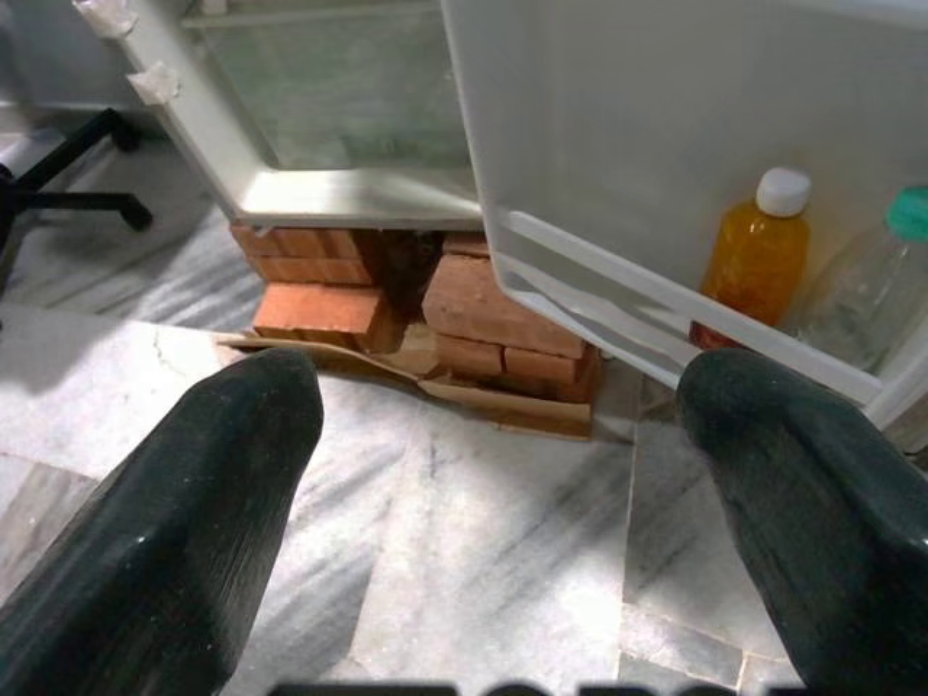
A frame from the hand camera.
1. How wide do my fingers need to spread to hold the orange bottle, in cm?
5.6
2. Tell me the distance between the bricks and the orange bottle. Give it in cm.
36.4
3. Give the depth of the bricks relative to the camera. Give it in cm.
72.4
